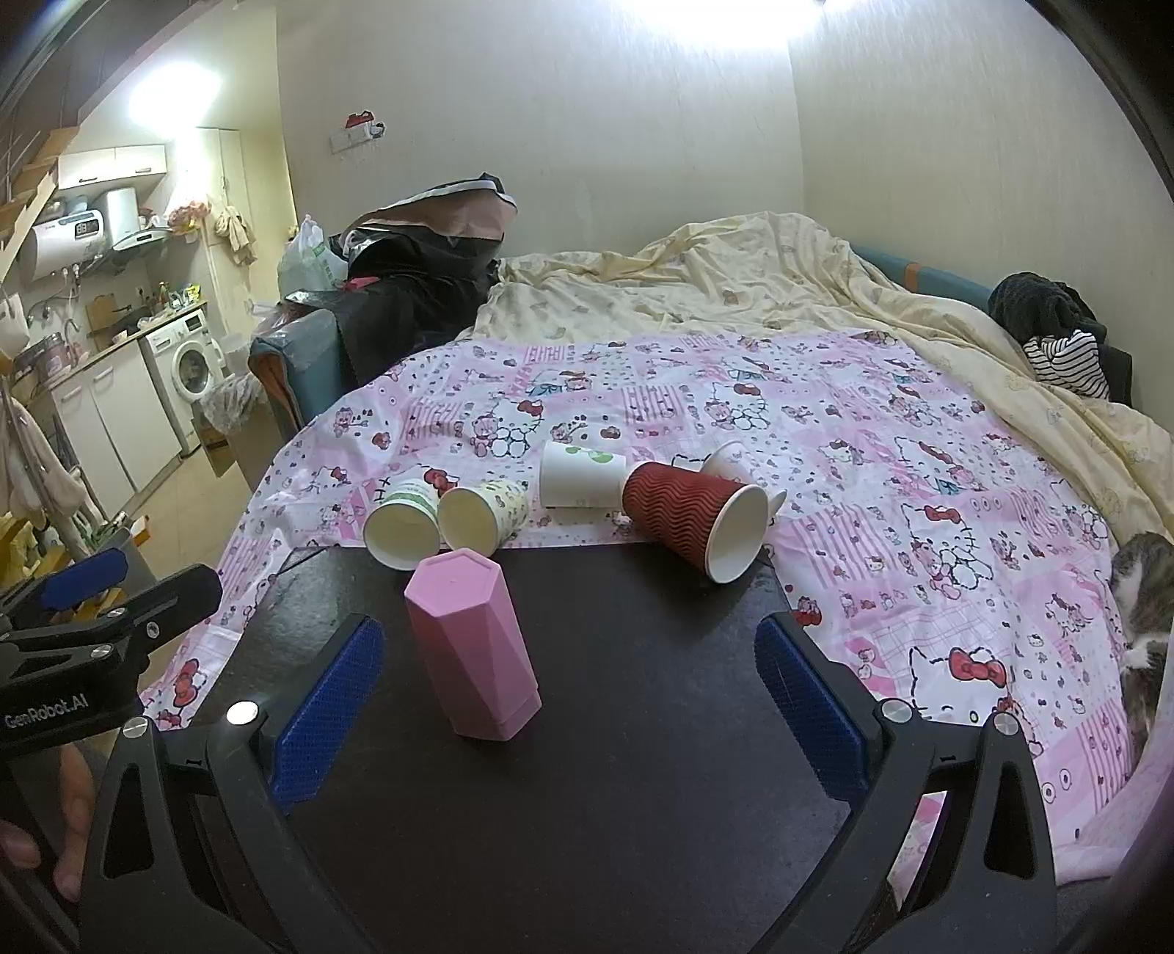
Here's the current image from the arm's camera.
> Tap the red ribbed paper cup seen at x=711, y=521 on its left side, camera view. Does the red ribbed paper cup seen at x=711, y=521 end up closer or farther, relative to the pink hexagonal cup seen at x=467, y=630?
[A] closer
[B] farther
[B]
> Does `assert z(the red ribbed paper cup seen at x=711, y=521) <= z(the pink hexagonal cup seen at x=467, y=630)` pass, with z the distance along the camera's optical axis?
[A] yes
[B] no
[B]
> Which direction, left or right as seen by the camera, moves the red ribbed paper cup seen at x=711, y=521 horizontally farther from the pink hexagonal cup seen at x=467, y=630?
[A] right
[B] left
[A]
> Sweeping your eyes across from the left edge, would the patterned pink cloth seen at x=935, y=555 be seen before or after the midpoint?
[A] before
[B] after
[B]
